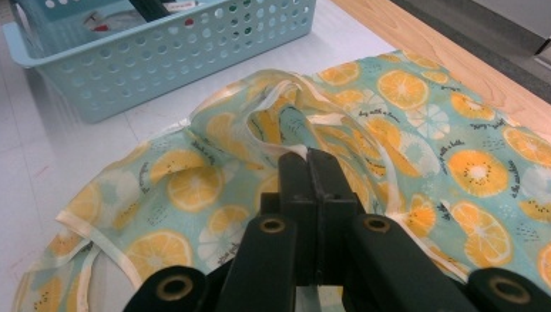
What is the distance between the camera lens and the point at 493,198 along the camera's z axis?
25.1 cm

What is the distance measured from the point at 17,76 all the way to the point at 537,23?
1.741 meters

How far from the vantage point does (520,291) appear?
5.5cm

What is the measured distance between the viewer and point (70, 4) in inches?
15.14

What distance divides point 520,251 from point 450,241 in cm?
5.2

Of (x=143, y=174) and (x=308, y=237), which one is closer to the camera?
(x=308, y=237)

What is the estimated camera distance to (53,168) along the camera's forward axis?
272 mm

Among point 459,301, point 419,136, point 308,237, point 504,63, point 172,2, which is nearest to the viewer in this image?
point 459,301

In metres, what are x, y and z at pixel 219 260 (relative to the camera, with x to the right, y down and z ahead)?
(-0.041, 0.076, 0.227)

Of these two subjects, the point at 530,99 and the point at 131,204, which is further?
the point at 530,99

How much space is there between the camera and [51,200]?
0.255m

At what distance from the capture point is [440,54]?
386 millimetres

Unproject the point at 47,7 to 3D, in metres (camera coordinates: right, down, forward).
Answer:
(-0.276, -0.179, 0.375)

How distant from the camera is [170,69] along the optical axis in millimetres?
298

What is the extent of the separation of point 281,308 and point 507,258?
0.252m

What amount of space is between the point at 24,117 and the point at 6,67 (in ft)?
0.286

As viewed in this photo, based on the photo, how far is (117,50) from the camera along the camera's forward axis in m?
0.254

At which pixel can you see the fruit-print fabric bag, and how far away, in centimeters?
[432,130], 28.8 centimeters
